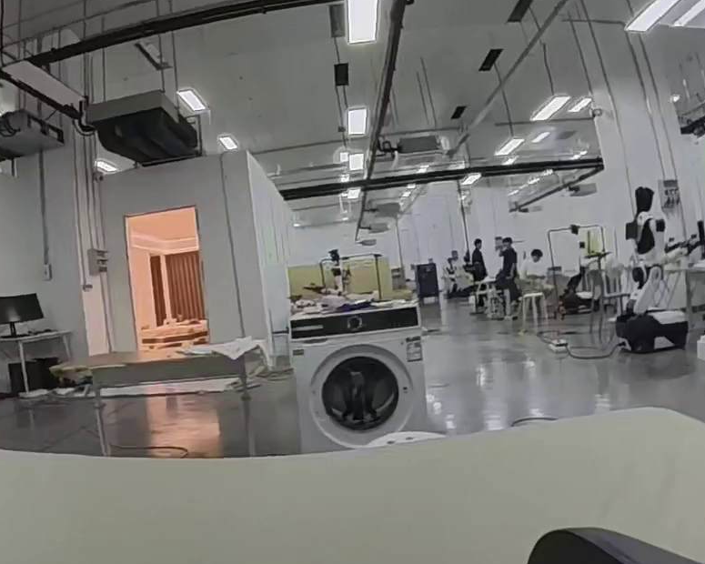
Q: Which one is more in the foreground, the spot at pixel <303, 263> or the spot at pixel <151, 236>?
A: The spot at pixel <151, 236>.
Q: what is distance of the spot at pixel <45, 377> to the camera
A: 18.3 feet.
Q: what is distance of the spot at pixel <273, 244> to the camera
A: 26.6 feet.
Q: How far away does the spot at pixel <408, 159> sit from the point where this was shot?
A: 30.1 feet.
